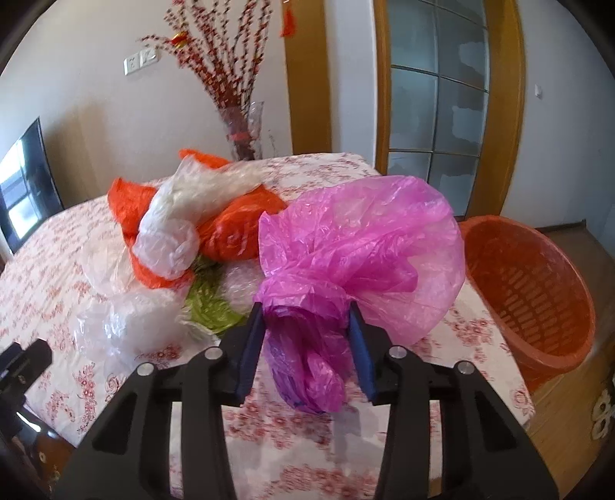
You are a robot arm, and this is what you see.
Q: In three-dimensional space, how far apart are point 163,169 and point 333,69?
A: about 84.1 centimetres
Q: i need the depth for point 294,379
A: about 10.4 centimetres
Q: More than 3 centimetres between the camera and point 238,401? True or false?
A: true
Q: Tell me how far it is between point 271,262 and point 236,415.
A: about 10.5 centimetres
